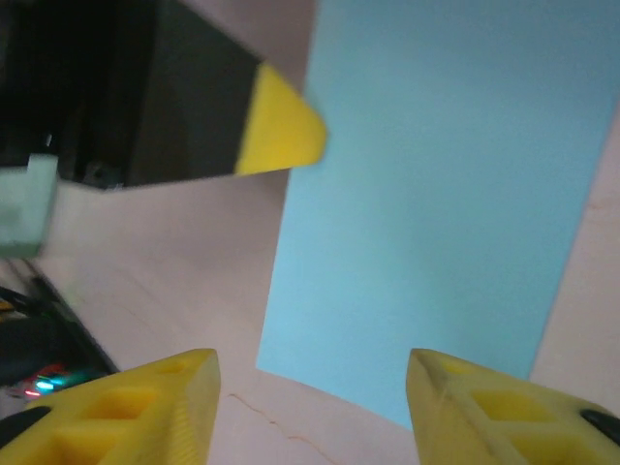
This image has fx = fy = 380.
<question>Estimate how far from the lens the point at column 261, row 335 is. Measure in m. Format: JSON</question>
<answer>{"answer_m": 0.208}</answer>
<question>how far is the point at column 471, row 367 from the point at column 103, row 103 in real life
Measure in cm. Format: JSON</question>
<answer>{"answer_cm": 12.3}</answer>
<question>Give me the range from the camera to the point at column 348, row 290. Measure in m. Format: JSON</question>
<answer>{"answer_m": 0.172}</answer>
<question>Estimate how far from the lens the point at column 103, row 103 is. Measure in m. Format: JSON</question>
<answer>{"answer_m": 0.115}</answer>
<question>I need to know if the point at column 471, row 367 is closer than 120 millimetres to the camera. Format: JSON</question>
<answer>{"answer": true}</answer>
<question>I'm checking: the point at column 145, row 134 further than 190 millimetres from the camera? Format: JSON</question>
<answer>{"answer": false}</answer>
